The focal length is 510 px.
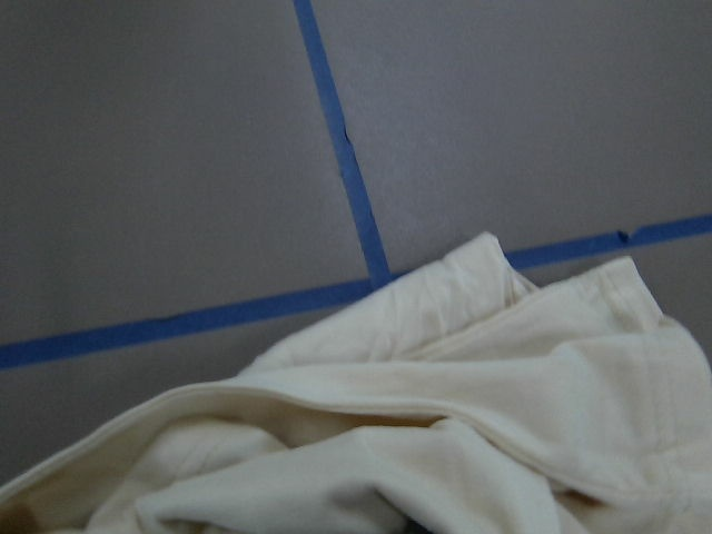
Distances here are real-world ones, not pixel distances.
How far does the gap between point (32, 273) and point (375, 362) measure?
5.94 inches

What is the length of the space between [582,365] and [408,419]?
76 millimetres

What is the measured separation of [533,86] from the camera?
292 mm

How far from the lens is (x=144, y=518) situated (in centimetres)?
16.9

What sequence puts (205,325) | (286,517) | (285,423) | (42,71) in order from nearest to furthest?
(286,517) → (285,423) → (205,325) → (42,71)

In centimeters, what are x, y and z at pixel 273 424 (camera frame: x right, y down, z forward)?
(-3.1, 5.8, 18.9)

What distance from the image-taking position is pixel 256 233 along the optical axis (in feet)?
0.782

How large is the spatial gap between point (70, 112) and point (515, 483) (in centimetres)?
25.7

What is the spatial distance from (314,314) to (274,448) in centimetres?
6.2

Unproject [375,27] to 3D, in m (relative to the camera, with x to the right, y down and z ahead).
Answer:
(0.010, -0.137, 0.296)

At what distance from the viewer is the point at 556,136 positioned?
0.919 ft

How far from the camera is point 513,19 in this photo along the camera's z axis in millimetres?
310

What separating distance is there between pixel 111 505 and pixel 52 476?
0.024 metres

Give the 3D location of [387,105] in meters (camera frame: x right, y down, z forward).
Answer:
(0.016, -0.086, 0.275)

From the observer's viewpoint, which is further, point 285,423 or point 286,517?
point 285,423

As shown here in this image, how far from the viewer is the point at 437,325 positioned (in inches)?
8.58

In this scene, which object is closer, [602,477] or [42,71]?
[602,477]

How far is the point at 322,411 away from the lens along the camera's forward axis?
18.7cm

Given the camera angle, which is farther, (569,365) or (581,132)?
(581,132)

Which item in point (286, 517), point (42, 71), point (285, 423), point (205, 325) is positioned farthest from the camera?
point (42, 71)

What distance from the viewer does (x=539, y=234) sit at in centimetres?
25.6

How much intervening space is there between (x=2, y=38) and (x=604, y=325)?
330 millimetres

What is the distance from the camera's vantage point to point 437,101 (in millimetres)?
280
